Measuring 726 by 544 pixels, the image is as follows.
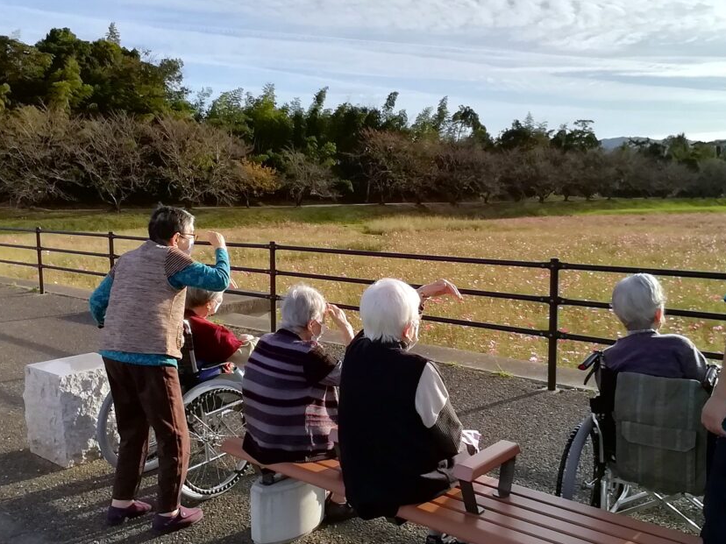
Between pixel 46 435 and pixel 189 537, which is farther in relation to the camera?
pixel 46 435

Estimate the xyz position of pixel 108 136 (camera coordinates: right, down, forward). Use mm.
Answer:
(-17231, -9186, 47766)

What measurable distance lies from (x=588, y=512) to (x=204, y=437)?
7.29 ft

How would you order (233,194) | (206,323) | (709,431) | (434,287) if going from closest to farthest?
(709,431) < (434,287) < (206,323) < (233,194)

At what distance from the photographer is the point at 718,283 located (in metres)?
14.8

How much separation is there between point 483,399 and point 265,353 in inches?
112

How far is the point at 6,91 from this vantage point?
158 ft

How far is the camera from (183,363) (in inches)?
151

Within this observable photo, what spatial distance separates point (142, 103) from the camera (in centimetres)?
5428

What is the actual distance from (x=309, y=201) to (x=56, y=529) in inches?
2289

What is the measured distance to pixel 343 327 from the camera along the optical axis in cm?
336

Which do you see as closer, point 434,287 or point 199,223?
point 434,287

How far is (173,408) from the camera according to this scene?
341cm

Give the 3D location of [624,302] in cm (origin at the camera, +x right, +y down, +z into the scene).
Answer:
(111, 13, 294)

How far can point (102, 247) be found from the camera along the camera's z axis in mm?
23779

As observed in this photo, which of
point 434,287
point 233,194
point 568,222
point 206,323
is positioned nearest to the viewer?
point 434,287

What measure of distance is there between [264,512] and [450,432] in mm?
1162

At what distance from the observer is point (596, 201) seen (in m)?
66.8

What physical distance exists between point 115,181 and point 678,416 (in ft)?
160

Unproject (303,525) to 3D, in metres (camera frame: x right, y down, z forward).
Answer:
(-0.29, 1.24, 3.38)

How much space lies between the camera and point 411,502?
2.68 m

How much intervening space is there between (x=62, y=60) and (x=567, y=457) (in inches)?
2341

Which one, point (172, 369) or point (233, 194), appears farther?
point (233, 194)
